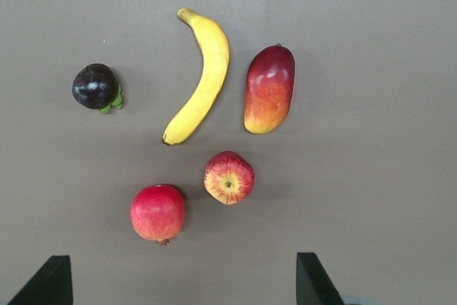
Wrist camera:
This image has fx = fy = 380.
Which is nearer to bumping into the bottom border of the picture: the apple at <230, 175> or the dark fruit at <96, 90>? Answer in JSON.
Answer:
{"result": "the apple"}
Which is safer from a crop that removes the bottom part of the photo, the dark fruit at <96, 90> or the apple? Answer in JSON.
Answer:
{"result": "the dark fruit"}
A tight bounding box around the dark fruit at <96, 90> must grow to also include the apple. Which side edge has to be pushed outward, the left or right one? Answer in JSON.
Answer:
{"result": "right"}
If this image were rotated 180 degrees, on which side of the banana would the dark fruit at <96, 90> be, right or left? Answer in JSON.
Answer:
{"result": "right"}
